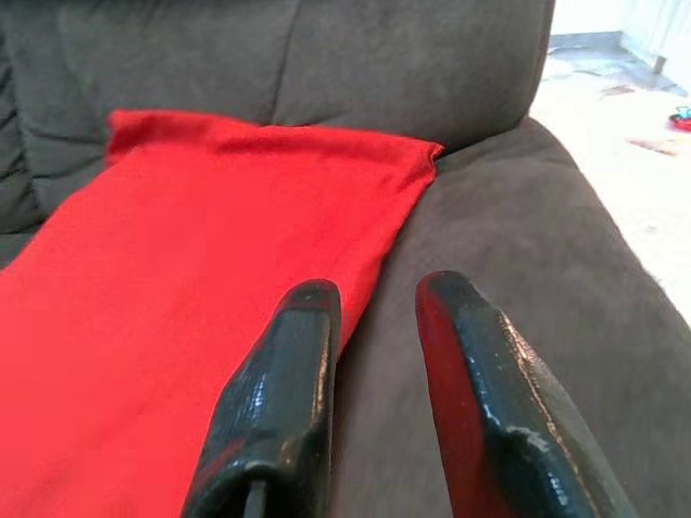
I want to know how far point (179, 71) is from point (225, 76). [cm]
6 centimetres.
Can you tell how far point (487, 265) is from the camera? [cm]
34 centimetres.
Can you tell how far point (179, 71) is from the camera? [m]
0.53 metres.
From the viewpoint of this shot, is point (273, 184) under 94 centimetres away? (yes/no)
Yes.
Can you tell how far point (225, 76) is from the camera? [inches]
20 inches.
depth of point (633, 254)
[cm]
36 centimetres.
